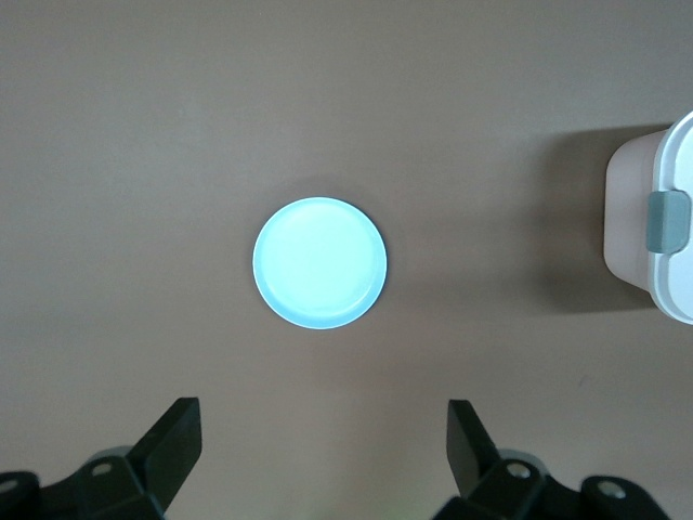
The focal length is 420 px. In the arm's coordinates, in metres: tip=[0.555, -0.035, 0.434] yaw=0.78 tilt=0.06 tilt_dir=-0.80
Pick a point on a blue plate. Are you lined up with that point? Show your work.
Blue plate: at (319, 263)
Spot straight below the gripper: (343, 263)
Gap right in the image ≈ -0.033 m
Gap up in the image ≈ 0.001 m
Image right, in the arm's axes = (cos(yaw), sin(yaw)) = (cos(0.78), sin(0.78)) = (0.711, 0.703)
Image up, in the arm's axes = (-sin(yaw), cos(yaw)) = (-0.703, 0.711)
Move = gap right × image right + gap up × image up = -0.033 × (0.711, 0.703) + 0.001 × (-0.703, 0.711) = (-0.024, -0.022) m
Target = tip + move = (0.555, -0.035) + (-0.024, -0.022) = (0.531, -0.057) m
Distance to move = √((-0.024)² + (-0.022)²) = 0.033 m
Lined up (within 0.02 m)? 0.033 ≥ 0.02, so no
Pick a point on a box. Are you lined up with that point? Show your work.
Box: at (657, 222)
Spot straight below the gripper: (343, 263)
Gap right in the image ≈ 0.335 m
Gap up in the image ≈ 0.061 m
Image right, in the arm's axes = (cos(yaw), sin(yaw)) = (cos(0.78), sin(0.78)) = (0.711, 0.703)
Image up, in the arm's axes = (-sin(yaw), cos(yaw)) = (-0.703, 0.711)
Move = gap right × image right + gap up × image up = 0.335 × (0.711, 0.703) + 0.061 × (-0.703, 0.711) = (0.195, 0.279) m
Target = tip + move = (0.555, -0.035) + (0.195, 0.279) = (0.750, 0.244) m
Distance to move = √(0.195² + 0.279²) = 0.340 m
Lined up (within 0.02 m)? 0.340 ≥ 0.02, so no
